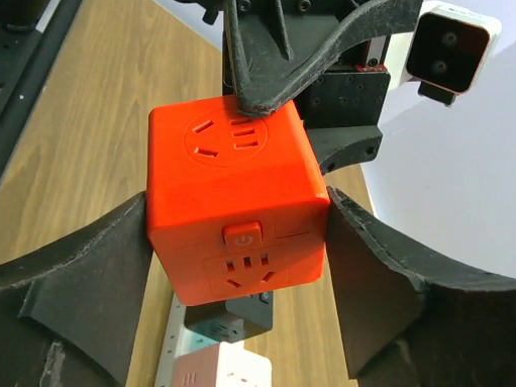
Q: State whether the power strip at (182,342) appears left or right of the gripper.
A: left
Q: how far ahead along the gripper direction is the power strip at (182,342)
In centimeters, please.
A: 1.3
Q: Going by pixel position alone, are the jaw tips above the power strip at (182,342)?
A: yes
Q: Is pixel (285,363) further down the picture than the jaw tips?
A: yes
